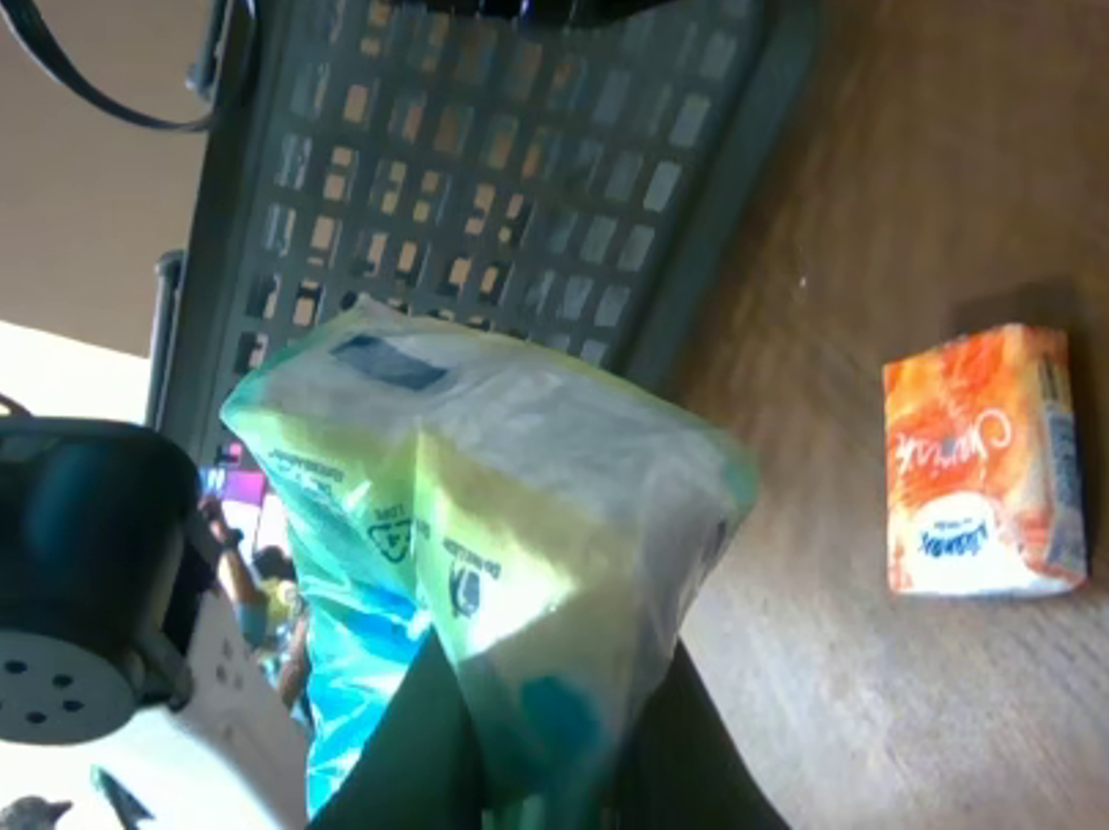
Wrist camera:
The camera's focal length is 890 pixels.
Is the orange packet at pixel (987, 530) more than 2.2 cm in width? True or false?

true

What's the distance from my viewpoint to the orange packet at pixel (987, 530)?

Approximately 24.4 cm.

